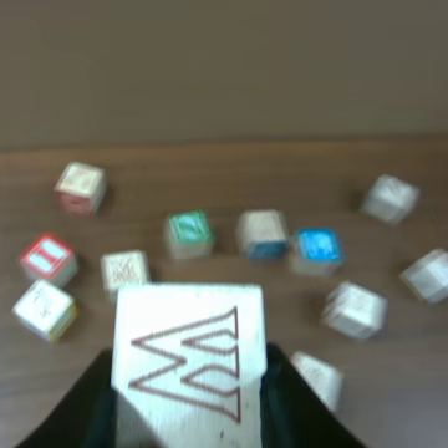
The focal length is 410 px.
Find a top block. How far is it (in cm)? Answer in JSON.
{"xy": [80, 188], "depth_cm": 35.4}
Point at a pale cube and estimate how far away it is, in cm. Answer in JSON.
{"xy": [436, 275], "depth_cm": 35.0}
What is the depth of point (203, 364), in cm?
8.8
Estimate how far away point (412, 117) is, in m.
0.465
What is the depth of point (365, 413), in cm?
30.8
